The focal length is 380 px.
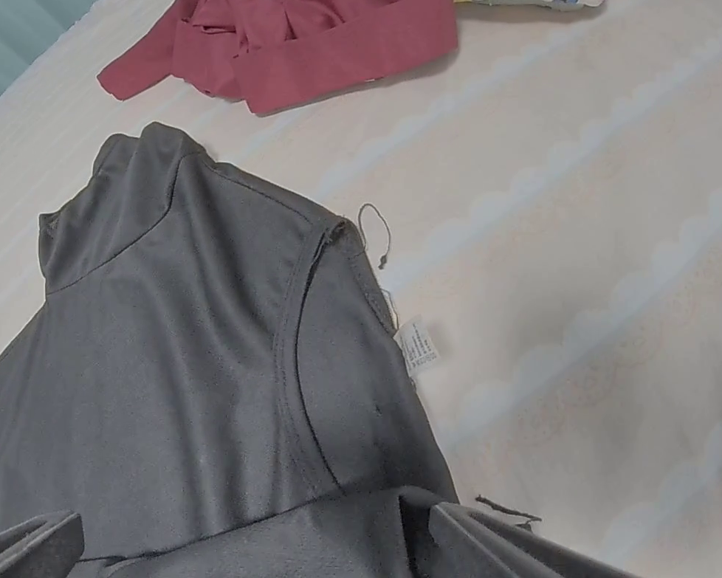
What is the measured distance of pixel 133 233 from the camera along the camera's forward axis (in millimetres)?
243

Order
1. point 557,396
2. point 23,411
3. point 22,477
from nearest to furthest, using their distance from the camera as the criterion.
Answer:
point 557,396, point 22,477, point 23,411

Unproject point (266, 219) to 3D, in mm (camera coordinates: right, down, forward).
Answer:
(-55, -42, 225)

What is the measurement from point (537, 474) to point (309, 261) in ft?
0.471

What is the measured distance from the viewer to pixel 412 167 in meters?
0.225

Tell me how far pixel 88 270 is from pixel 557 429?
0.312m

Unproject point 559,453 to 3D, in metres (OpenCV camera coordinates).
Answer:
(0.084, 0.064, 0.148)

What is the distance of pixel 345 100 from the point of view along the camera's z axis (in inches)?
10.35

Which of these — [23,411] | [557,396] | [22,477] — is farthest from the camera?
[23,411]

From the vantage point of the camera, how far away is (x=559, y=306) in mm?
175

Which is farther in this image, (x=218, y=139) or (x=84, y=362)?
(x=218, y=139)

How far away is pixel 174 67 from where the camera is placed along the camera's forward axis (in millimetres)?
323

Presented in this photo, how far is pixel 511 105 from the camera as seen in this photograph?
0.755ft

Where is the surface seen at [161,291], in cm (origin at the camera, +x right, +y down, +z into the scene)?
(-12.3, 0.0, 21.8)

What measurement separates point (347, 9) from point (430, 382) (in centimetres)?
27.4

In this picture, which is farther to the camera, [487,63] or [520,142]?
[487,63]

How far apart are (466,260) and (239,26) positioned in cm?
24.3

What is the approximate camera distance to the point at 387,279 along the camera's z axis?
7.82 inches

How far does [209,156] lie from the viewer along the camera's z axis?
25.7cm

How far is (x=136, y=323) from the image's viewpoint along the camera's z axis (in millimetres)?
213

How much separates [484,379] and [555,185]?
0.110m

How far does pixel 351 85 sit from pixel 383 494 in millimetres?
245

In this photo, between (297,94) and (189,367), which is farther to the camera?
(297,94)
